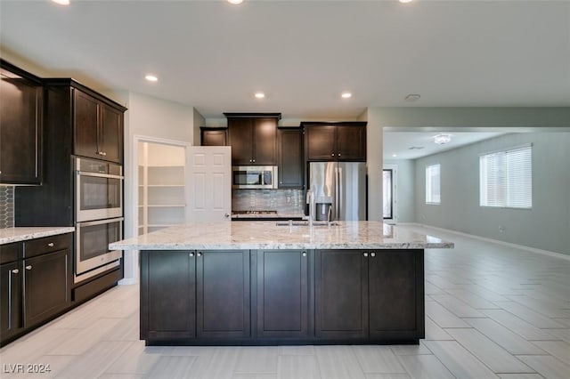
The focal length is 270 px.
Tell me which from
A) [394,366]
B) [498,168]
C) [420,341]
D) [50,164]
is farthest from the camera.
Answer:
[498,168]

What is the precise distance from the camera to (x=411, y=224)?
10.7 m

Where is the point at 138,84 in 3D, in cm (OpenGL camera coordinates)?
(-194, 140, -361)

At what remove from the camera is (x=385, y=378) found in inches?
72.4

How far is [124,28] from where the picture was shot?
7.81 feet

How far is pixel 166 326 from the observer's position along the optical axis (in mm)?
2170

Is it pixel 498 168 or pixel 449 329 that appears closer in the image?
pixel 449 329

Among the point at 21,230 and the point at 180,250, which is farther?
the point at 21,230

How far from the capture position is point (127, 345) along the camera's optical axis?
2.26 meters

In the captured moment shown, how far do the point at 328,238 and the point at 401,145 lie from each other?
659cm

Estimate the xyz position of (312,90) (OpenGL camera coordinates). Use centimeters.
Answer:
(38, 139, -382)

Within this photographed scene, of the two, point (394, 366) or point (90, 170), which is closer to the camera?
point (394, 366)

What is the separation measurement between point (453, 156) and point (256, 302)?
845cm

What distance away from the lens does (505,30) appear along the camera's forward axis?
243 centimetres

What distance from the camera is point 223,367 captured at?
1952 mm

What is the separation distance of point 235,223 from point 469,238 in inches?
280

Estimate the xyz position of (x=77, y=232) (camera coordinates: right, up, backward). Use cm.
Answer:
(-224, -47, -296)

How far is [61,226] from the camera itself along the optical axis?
2.88 m

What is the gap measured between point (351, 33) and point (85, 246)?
3.56m

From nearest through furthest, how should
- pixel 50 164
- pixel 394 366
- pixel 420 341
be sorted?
pixel 394 366, pixel 420 341, pixel 50 164

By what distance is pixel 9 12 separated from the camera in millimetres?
2170

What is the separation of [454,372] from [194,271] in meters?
2.03

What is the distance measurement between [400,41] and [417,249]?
76.1 inches
